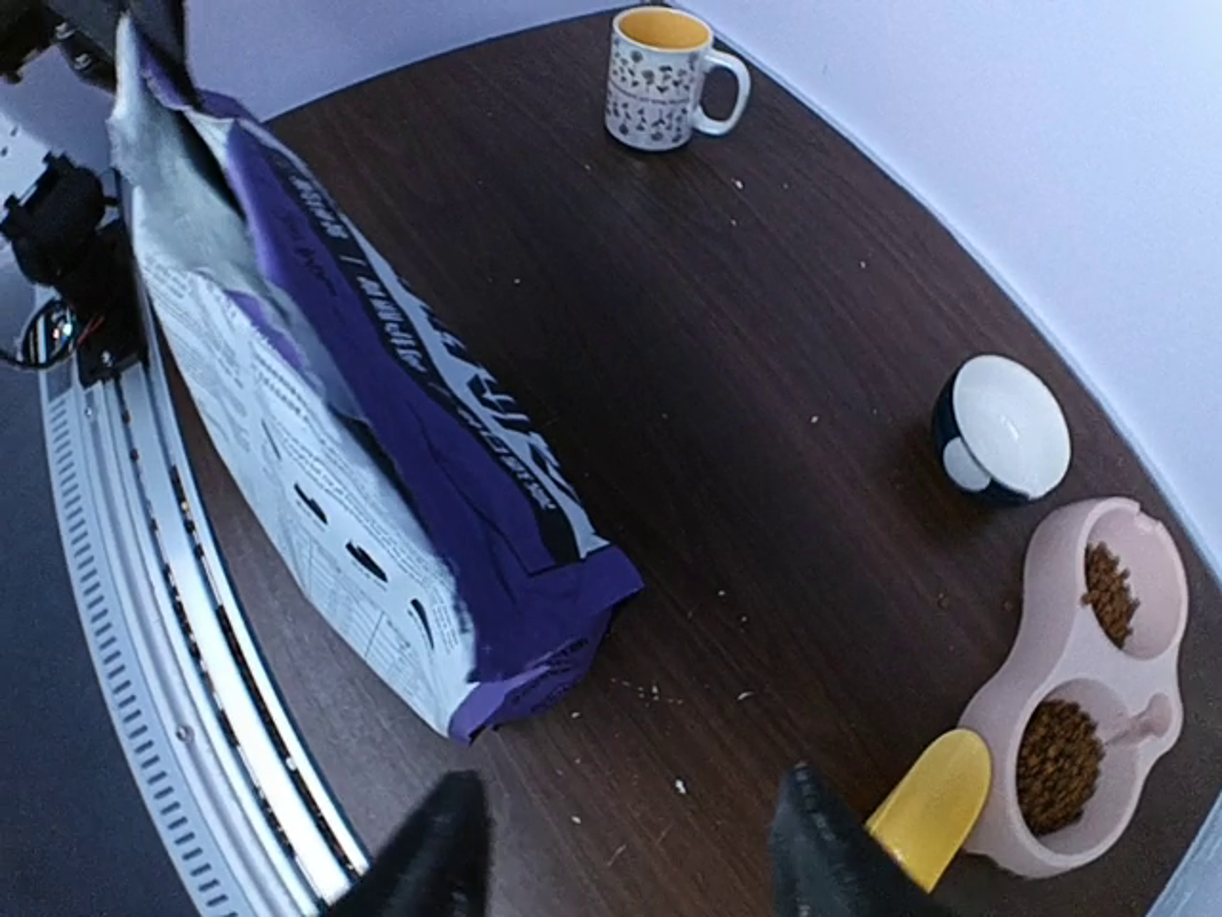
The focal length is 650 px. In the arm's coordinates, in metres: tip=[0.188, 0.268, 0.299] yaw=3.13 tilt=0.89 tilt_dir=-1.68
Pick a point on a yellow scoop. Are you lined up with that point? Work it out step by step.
Yellow scoop: pixel (923, 822)
Going straight down, the gripper lands at: (575, 771)
Offset right in the picture ≈ 0.200 m
Offset up in the picture ≈ -0.047 m
Picture right, in the arm's axes = (cos(yaw), sin(yaw)) = (cos(3.13), sin(3.13)) = (-1.000, 0.012)
Picture up, in the arm's axes = (-sin(yaw), cos(yaw)) = (-0.012, -1.000)
Move = offset right × picture right + offset up × picture up = 0.200 × (-1.000, 0.012) + (-0.047) × (-0.012, -1.000) = (-0.199, 0.049) m
Target = tip + move = (0.188, 0.268) + (-0.199, 0.049) = (-0.011, 0.317) m
Length of the move = √((-0.199)² + 0.049²) = 0.205 m
Lined up (within 0.02 m)? 0.205 ≥ 0.02, so no
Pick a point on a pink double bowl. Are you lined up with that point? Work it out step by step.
Pink double bowl: pixel (1062, 658)
Going straight down, the gripper lands at: (575, 771)
Offset right in the picture ≈ 0.319 m
Offset up in the picture ≈ 0.041 m
Picture right, in the arm's axes = (cos(yaw), sin(yaw)) = (cos(3.13), sin(3.13)) = (-1.000, 0.012)
Picture up, in the arm's axes = (-sin(yaw), cos(yaw)) = (-0.012, -1.000)
Move = offset right × picture right + offset up × picture up = 0.319 × (-1.000, 0.012) + 0.041 × (-0.012, -1.000) = (-0.319, -0.037) m
Target = tip + move = (0.188, 0.268) + (-0.319, -0.037) = (-0.131, 0.231) m
Length of the move = √((-0.319)² + (-0.037)²) = 0.321 m
Lined up (within 0.02 m)? 0.321 ≥ 0.02, so no
